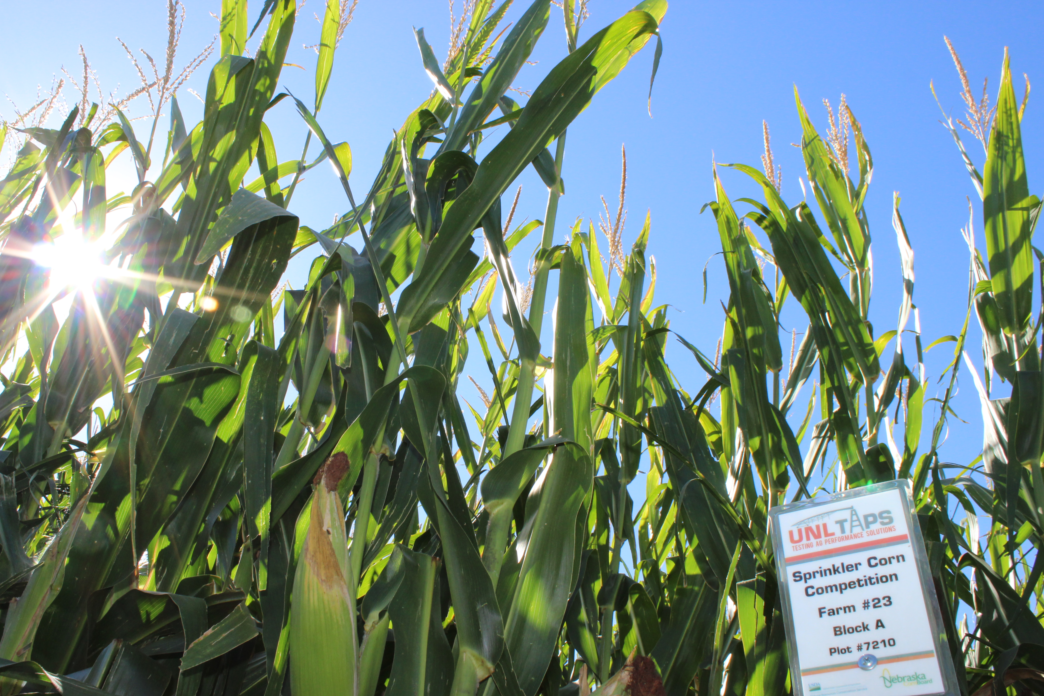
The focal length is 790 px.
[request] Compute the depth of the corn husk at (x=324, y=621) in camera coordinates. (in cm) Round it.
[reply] It's about 77 cm away.
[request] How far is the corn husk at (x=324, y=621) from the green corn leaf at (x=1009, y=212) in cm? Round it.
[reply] Around 124 cm.
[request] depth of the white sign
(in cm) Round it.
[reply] Maybe 92 cm.
